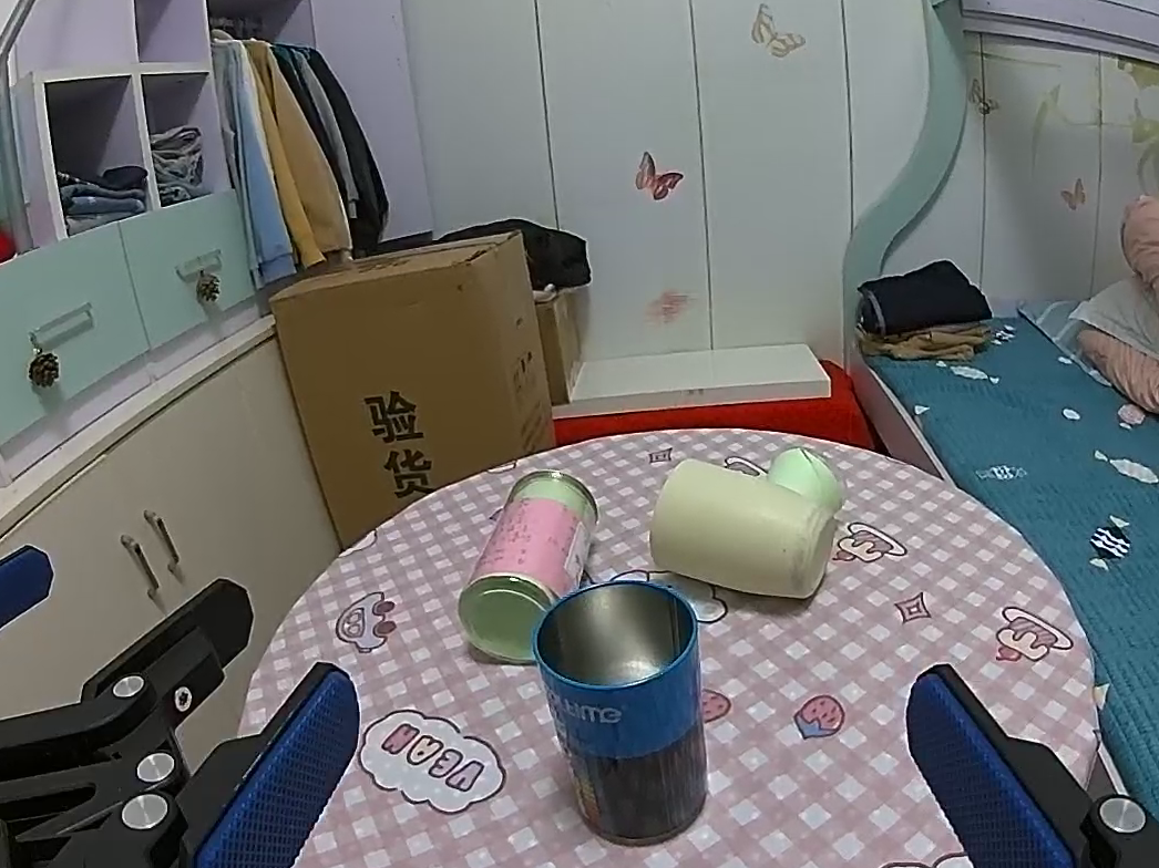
**Would it be a mistake to say the blue tin cup at 628,713 is farther from the camera than the cream cup at 745,530?**
Yes.

**If air were blown at the small green cup at 806,475 from the photo's middle outward, which way would the small green cup at 806,475 be pushed, left or right?**
Right.

**To make 'the small green cup at 806,475 is ___ the camera than the blue tin cup at 628,713' false, which would you put in the blank, closer to or farther from?**
Closer to.

